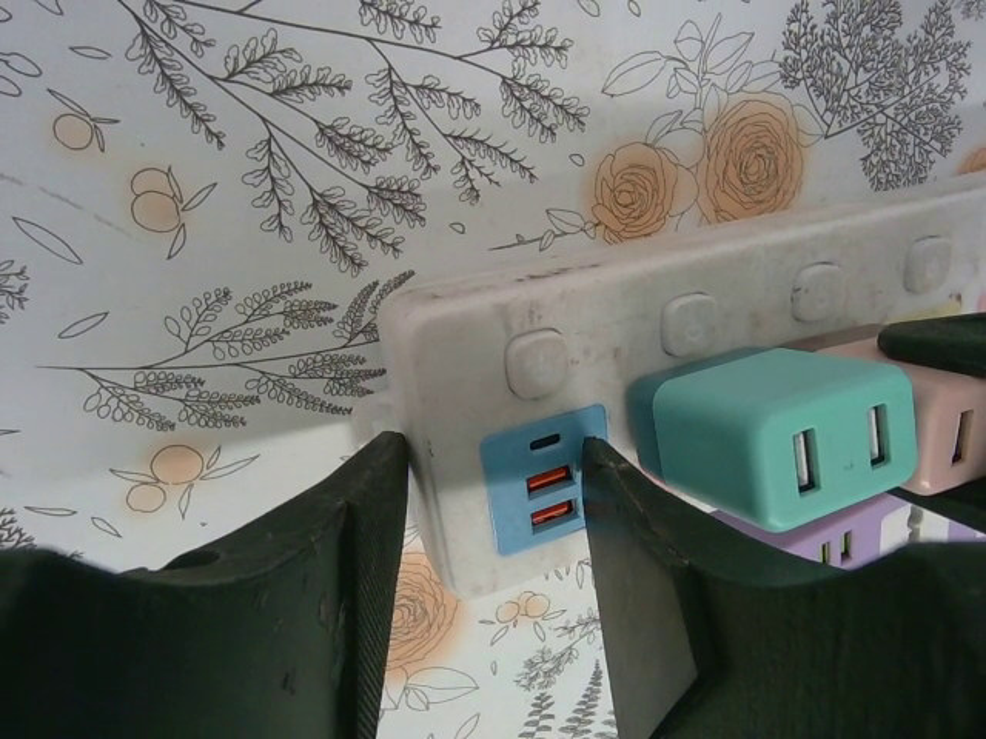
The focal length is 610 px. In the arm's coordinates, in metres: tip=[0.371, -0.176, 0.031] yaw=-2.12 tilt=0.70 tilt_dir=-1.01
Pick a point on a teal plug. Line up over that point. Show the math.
Teal plug: pixel (771, 431)
Going straight down, the gripper lands at: (492, 446)
Offset right in the picture ≈ 0.035 m
Offset up in the picture ≈ 0.018 m
Picture right, in the arm's axes = (cos(yaw), sin(yaw)) = (cos(-2.12), sin(-2.12)) = (-0.522, -0.853)
Picture up, in the arm's axes = (-sin(yaw), cos(yaw)) = (0.853, -0.522)
Move = offset right × picture right + offset up × picture up = 0.035 × (-0.522, -0.853) + 0.018 × (0.853, -0.522) = (-0.003, -0.039) m
Target = tip + move = (0.371, -0.176) + (-0.003, -0.039) = (0.368, -0.215) m
Length of the move = √((-0.003)² + (-0.039)²) = 0.039 m
Already lined up (within 0.02 m)? 0.039 ≥ 0.02, so no
